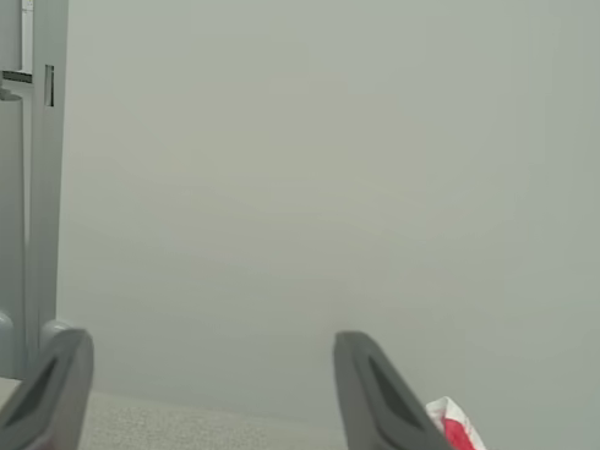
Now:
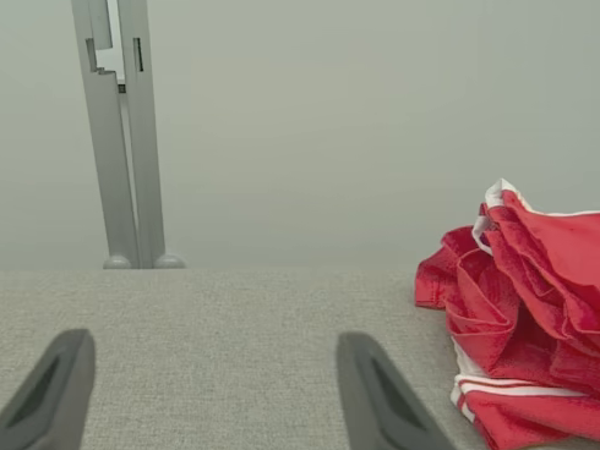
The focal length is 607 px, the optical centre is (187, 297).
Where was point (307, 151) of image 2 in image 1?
[236, 235]
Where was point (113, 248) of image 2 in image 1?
out of view
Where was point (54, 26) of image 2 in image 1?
out of view
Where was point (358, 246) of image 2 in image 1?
[278, 350]
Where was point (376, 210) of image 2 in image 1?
[305, 316]
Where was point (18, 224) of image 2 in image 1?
out of view
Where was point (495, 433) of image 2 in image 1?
out of view
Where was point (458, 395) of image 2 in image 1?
out of view
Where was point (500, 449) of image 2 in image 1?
out of view
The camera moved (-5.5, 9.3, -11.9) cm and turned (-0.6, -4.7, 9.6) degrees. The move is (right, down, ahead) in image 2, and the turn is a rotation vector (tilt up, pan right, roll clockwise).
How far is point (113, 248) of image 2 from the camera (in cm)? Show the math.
Same point in image 1: out of view, so can't triangulate
Depth: about 79.3 cm
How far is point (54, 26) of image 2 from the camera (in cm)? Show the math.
Same point in image 1: out of view, so can't triangulate
Depth: about 66.1 cm
